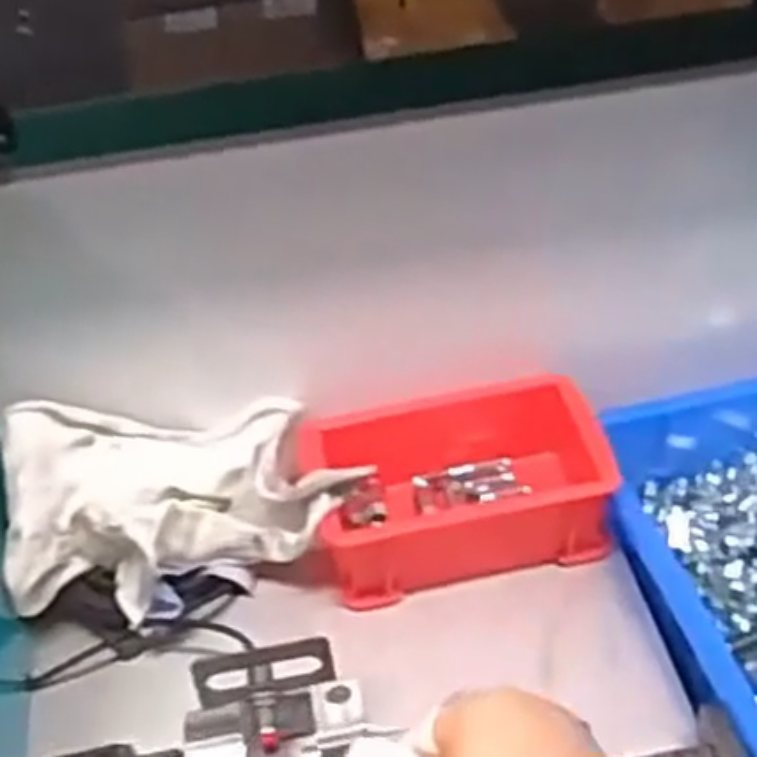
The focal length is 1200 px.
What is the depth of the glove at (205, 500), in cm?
61.0
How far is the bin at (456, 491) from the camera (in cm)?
63.0
